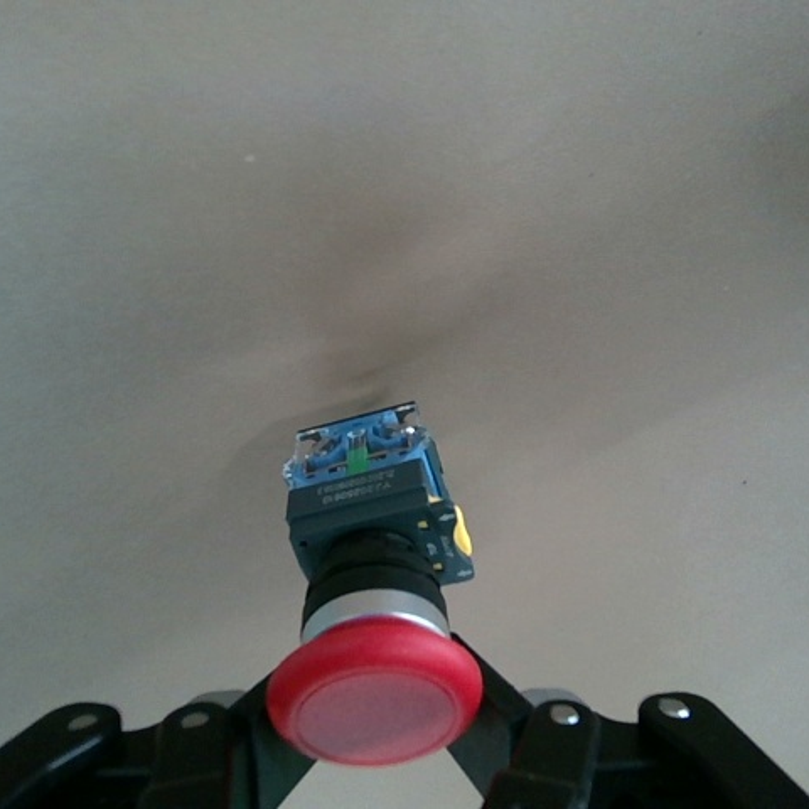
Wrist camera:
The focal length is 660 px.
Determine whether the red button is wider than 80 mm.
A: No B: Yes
A: No
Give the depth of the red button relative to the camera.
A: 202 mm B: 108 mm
B: 108 mm
